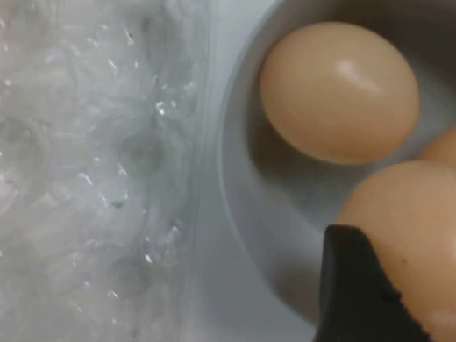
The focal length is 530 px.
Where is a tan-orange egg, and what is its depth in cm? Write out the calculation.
Location: (340, 95)
Opposite edges: (260, 92), (417, 92)
Apparent size = 417 - 260 = 157 px
True size ≈ 4.9 cm
Distance from the camera = focal length * true size / apparent size = 530 * 4.9 / 157 = 16.5 cm
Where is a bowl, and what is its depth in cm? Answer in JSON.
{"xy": [445, 0], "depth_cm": 17.6}
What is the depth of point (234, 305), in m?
0.223
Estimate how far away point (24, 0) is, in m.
0.209
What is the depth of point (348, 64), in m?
0.161
